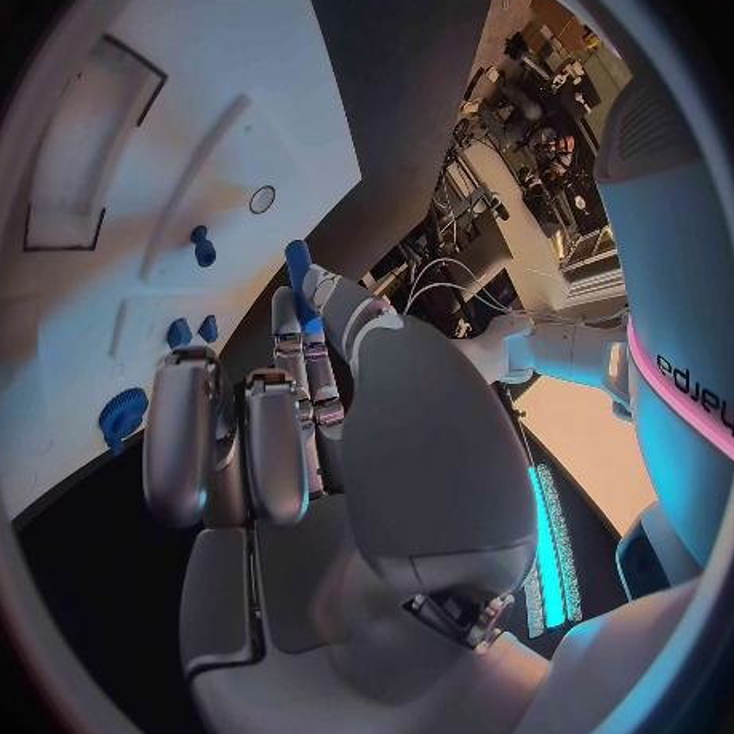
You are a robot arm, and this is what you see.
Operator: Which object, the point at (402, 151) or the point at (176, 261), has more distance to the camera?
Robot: point at (402, 151)
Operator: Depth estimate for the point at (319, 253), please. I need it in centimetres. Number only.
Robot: 30.6
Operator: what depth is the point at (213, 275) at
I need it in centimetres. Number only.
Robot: 15.2
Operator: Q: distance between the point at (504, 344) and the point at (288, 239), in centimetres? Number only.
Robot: 39.3
